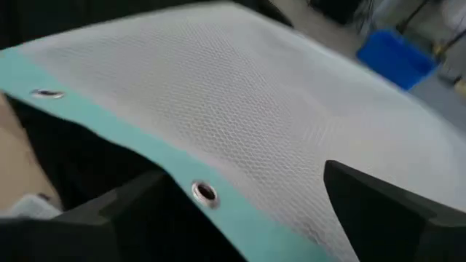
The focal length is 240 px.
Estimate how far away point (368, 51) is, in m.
2.108
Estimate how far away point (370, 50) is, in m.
2.093
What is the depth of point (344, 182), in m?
0.090
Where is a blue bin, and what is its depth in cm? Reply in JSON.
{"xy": [389, 54], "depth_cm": 200.3}
